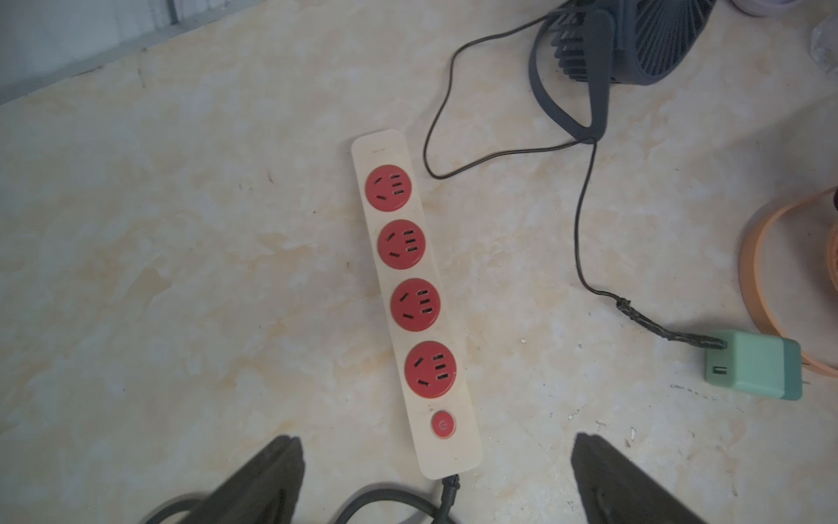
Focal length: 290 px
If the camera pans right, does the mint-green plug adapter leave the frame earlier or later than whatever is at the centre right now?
Later.
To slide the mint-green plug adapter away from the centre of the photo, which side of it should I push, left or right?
Left.
